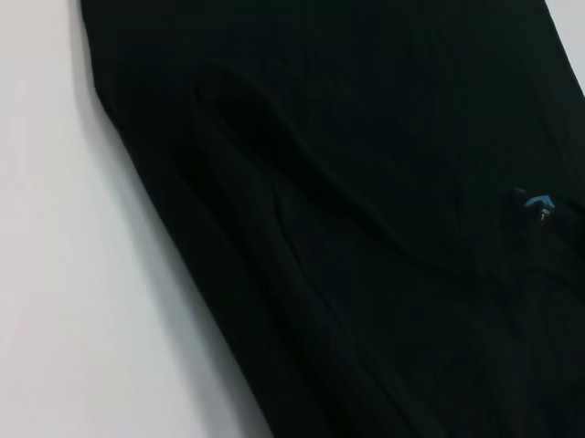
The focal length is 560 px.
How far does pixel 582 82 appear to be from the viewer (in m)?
0.56

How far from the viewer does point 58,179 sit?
7.68 inches

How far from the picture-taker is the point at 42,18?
0.21 meters

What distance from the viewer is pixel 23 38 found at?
0.677 ft

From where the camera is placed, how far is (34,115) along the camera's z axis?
199mm

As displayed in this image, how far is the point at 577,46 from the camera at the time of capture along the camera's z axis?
599 mm

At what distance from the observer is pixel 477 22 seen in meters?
0.46

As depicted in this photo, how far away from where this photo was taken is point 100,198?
0.663ft
